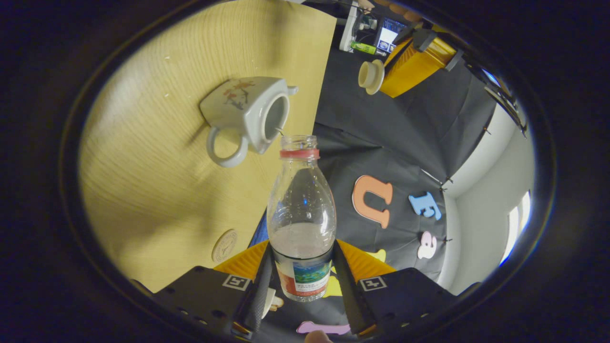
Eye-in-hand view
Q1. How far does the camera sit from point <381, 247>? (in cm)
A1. About 69.6 centimetres.

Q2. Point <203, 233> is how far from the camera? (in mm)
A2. About 241 millimetres.

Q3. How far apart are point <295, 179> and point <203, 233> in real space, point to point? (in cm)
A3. About 27.4 centimetres.

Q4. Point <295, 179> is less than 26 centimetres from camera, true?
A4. Yes.

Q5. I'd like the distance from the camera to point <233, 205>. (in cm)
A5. About 33.8 centimetres.

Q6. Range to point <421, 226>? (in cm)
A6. About 85.6 centimetres.

